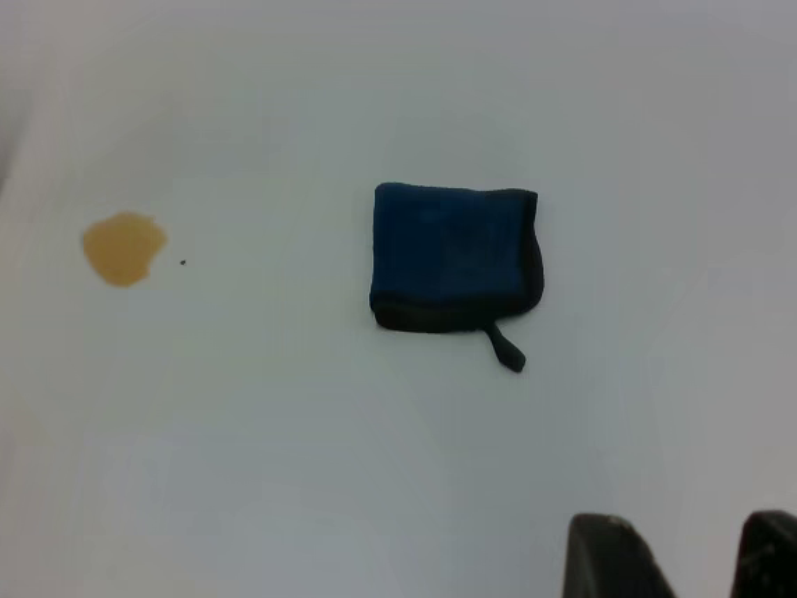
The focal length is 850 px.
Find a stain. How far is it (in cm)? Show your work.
Pixel: (123, 250)
Opposite edges: (92, 268), (157, 225)
Size in the image = √((157 − 92)² + (268 − 225)²) = 78 px
True size ≈ 5.6 cm
Distance from the camera = focal length × true size / size in the image = 850 × 5.6 / 78 = 61.0 cm
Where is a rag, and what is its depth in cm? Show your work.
Pixel: (453, 258)
Opposite edges: (373, 273), (544, 282)
Size in the image = √((544 − 373)² + (282 − 273)²) = 171 px
True size ≈ 11.5 cm
Distance from the camera = focal length × true size / size in the image = 850 × 11.5 / 171 = 57.2 cm
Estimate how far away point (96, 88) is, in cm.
70.7
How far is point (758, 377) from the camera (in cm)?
52.9
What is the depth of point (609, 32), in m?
0.705
